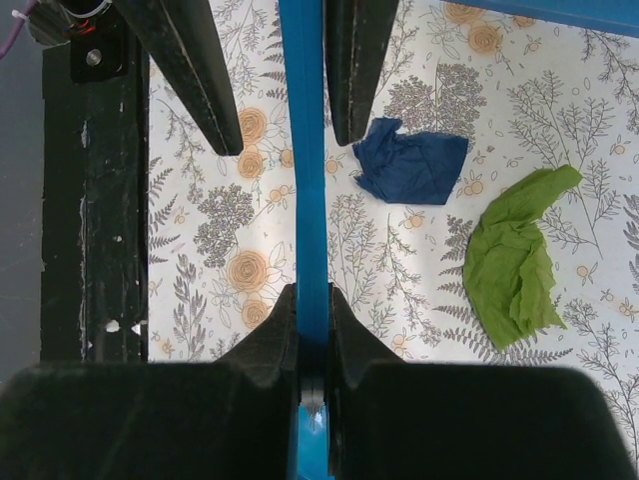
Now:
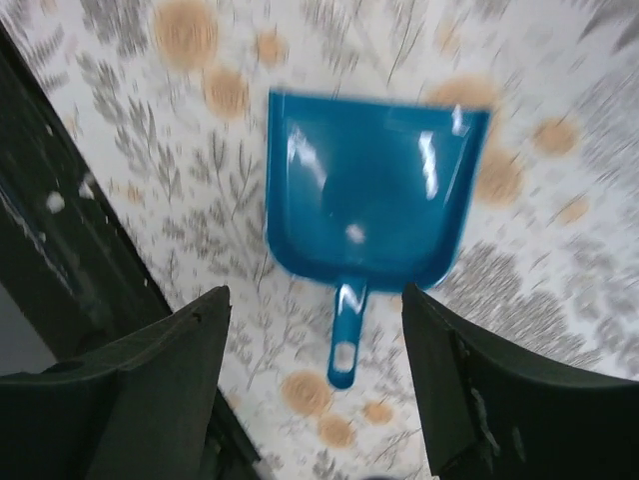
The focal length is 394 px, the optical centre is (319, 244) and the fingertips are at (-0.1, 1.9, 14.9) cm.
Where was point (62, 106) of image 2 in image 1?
[153, 275]
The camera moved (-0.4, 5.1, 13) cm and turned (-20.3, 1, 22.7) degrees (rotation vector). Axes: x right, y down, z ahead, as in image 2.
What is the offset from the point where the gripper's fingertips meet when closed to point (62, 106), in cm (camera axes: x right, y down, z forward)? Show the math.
Match in image 1: (153, 275)
Lens distortion: small
Without the rotation = (153, 275) rotated by (20.3, -1, -22.7) degrees = (142, 202)
Parallax in y = 202 − 106 = 96 px
Pixels from centre = 202 − 244 = -42 px
Depth = (focal length × move down − pixels from centre × move ahead) / parallax = (394 × 5.1 − (-42) × 13) / 96 = (2009.4 − (-546)) / 96 = 2555.4 / 96 = 26.6 cm
Right of the camera ≈ -17.6 cm
Down from the camera ≈ -9.5 cm
Offset = (right, down, depth) − fingertips = (-17.6, -9.5, 26.6) − (-0.1, 1.9, 14.9) = (-17.5, -11.4, 11.7) cm
Would closing now pinch that exact spot? no
